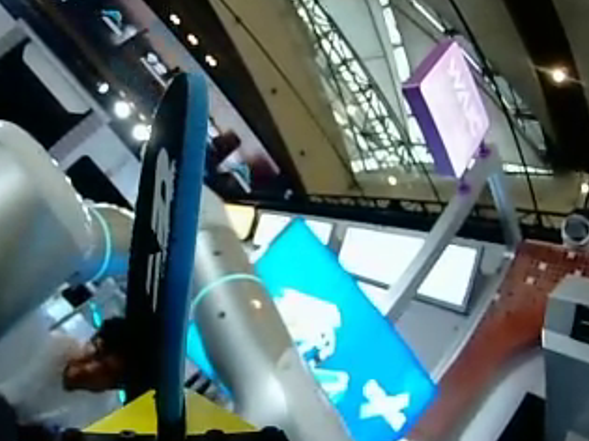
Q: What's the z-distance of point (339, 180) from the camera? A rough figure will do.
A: 22ft
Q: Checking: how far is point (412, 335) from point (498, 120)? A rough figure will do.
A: 10ft
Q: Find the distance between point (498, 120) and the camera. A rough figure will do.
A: 14ft
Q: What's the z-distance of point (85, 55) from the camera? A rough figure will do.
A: 18ft
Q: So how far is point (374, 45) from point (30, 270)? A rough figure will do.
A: 20ft
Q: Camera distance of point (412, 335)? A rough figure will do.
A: 9ft
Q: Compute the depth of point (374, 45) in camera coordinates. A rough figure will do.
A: 18ft
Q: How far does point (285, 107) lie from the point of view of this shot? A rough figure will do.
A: 21ft
